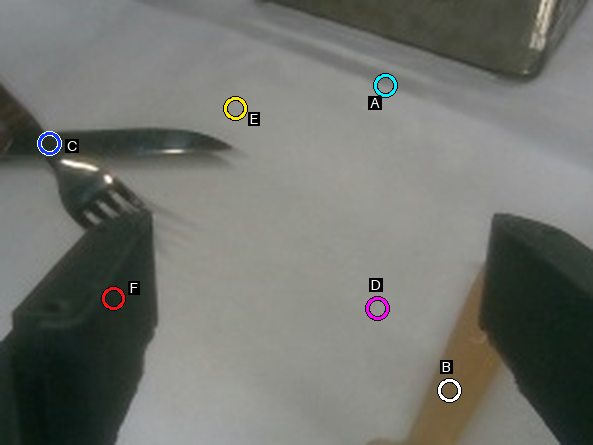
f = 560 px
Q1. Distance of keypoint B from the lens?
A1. 159 millimeters

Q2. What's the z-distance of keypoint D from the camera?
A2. 183 millimeters

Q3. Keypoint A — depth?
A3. 239 millimeters

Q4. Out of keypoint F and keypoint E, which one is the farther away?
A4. Keypoint E

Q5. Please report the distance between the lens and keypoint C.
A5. 238 millimeters

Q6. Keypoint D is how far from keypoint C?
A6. 159 millimeters

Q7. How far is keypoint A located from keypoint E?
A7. 66 millimeters

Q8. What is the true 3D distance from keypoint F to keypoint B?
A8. 114 millimeters

